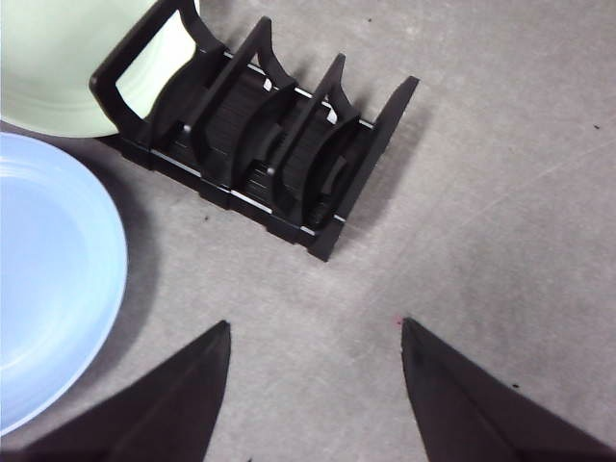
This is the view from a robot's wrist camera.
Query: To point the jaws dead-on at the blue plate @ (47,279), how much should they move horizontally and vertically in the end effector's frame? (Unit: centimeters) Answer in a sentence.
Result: Move 17.6 centimeters to the left and 6.1 centimeters down.
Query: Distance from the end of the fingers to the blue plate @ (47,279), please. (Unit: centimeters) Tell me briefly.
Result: Distance from the fingertips to the blue plate @ (47,279): 23.9 centimeters.
